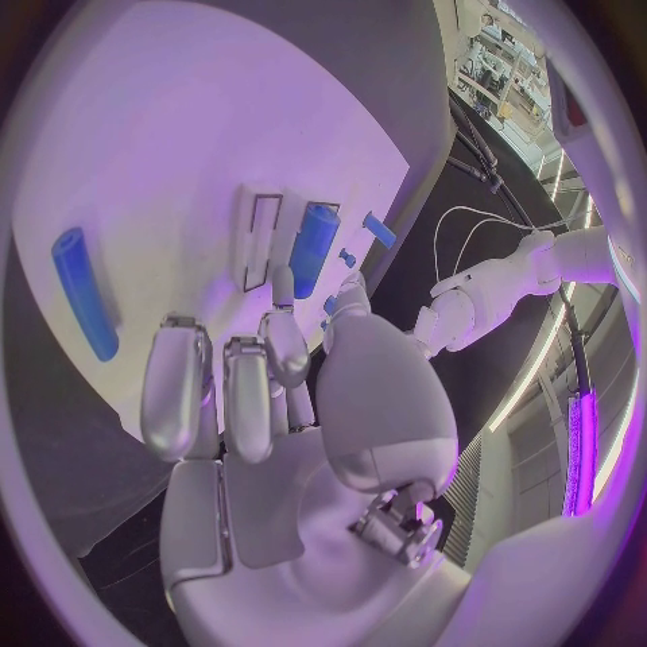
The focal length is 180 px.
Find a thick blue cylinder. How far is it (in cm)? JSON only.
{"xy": [320, 225], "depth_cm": 11.4}
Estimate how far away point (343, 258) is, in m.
0.219
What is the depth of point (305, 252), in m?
0.125
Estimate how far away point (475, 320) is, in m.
0.257
